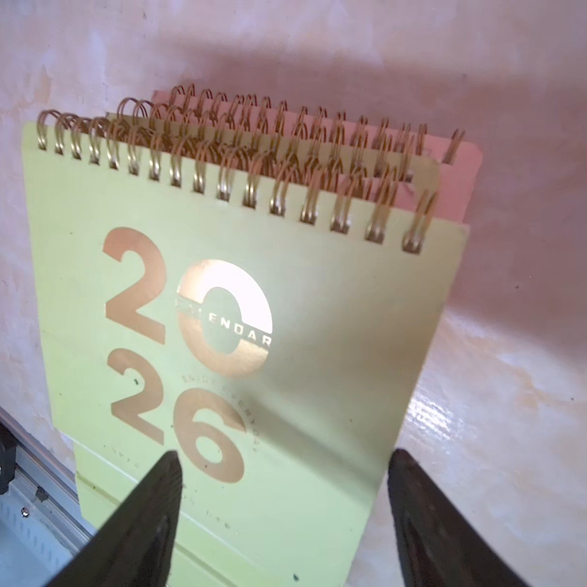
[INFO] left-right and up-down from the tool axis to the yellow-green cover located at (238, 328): 0.014 metres left and 0.032 metres up
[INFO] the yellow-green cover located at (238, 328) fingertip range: 0.041 metres
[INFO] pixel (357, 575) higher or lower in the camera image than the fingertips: lower
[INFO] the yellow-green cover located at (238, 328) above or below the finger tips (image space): above
